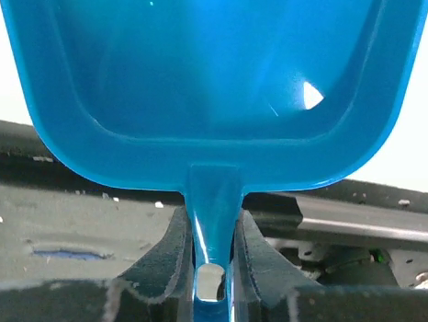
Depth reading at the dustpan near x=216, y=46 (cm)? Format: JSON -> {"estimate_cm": 12.6}
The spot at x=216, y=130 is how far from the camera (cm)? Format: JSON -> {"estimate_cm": 13.6}
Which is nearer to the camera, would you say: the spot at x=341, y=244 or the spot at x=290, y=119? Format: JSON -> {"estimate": "spot at x=290, y=119"}
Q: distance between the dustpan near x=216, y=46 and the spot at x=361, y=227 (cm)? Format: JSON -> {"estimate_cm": 20.1}
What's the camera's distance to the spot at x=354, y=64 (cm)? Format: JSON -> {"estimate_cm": 12.7}
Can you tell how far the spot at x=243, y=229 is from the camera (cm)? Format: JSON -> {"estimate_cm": 11.8}
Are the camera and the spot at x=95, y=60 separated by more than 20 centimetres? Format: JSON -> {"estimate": false}
